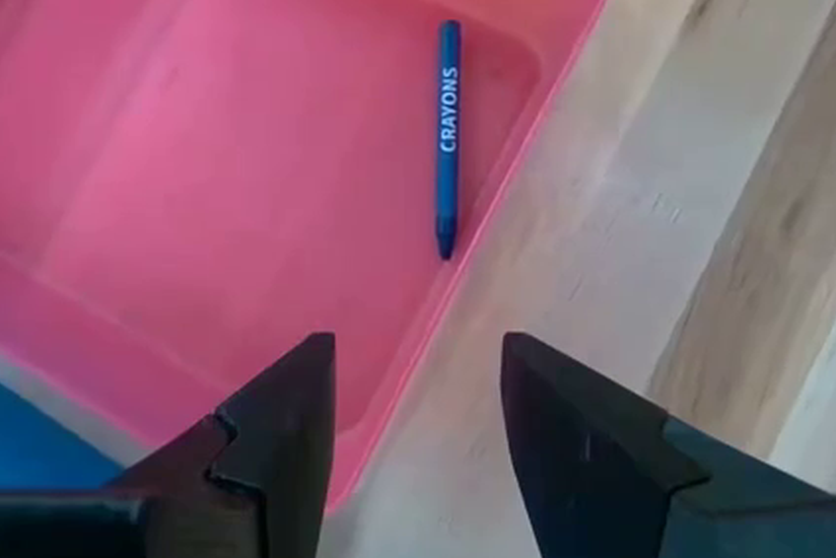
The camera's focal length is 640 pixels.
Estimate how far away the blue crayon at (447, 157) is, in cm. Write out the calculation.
Real size ≈ 8.7 cm
Edges: (444, 259), (452, 22)
Size in pixels = √((452 − 444)² + (259 − 22)²) = 237 px
Depth = focal length × real size ÷ size in pixels = 640 × 8.7 ÷ 237 = 23.5 cm
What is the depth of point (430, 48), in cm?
24.1
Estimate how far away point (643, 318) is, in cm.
21.9
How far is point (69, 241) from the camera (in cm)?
25.2
